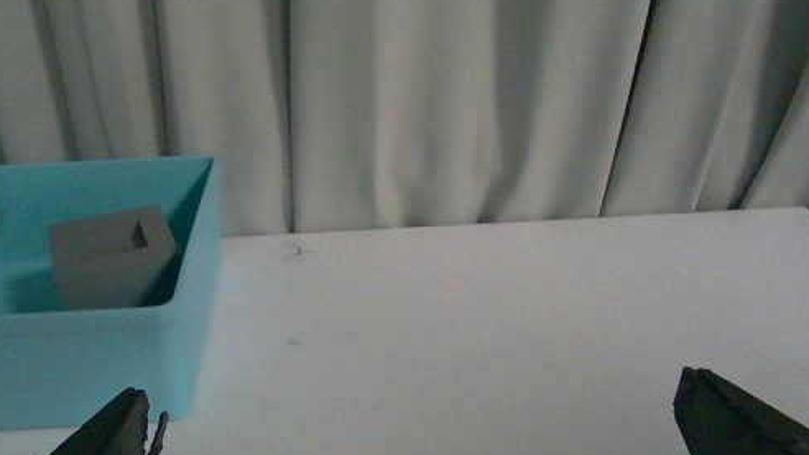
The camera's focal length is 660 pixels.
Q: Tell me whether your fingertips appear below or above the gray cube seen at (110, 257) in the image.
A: Below
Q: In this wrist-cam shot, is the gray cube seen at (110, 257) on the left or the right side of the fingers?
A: Left
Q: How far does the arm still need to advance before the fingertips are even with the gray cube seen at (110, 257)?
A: 33.4 cm
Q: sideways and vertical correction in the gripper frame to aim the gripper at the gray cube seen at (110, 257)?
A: Left 17.1 cm / down 17.5 cm
